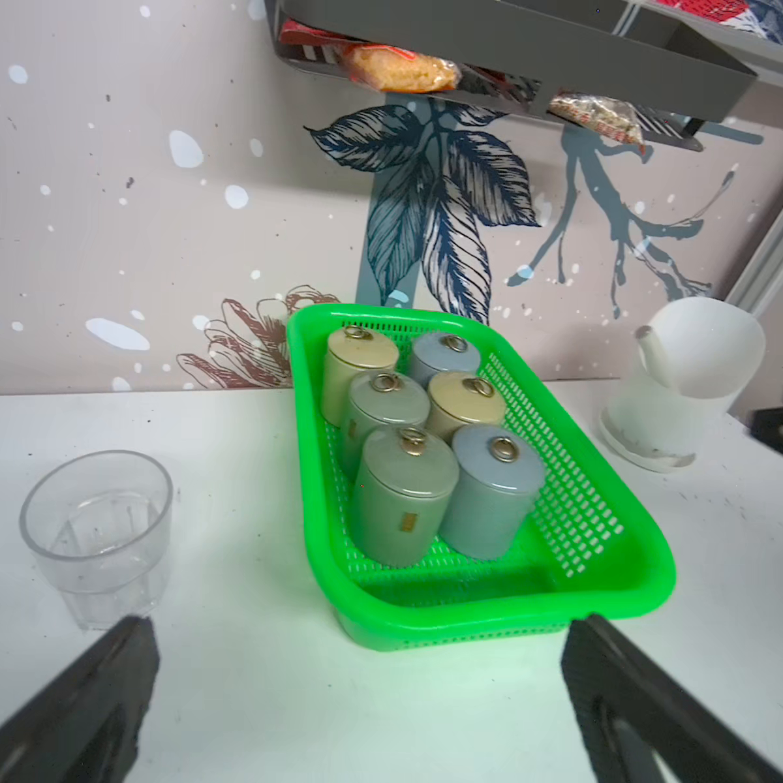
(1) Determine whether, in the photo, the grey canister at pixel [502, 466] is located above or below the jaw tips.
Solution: Above.
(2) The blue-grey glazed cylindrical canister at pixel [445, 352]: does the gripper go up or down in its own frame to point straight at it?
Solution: Down.
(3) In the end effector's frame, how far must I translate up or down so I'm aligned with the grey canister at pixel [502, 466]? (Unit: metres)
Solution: Down by 0.131 metres.
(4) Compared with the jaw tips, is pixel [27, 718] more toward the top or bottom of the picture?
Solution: Bottom.
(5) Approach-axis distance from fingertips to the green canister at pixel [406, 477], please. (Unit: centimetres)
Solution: About 20.4 centimetres.
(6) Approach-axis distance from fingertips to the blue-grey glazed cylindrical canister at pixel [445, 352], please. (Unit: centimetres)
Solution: About 39.1 centimetres.
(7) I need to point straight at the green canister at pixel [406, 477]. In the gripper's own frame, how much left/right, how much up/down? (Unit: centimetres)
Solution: Right by 3.4 centimetres and down by 12.2 centimetres.
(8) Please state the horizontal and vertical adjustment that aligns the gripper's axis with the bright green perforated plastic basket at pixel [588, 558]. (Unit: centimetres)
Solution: Right by 18.9 centimetres and down by 19.8 centimetres.
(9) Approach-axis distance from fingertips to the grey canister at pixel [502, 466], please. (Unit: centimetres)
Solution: About 22.9 centimetres.
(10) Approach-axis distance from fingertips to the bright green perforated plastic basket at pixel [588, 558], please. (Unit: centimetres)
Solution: About 20.1 centimetres.
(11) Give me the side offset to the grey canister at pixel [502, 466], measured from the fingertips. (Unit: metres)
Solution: Right by 0.115 metres.
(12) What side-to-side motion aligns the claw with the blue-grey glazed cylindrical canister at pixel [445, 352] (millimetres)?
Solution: Right by 94 millimetres.
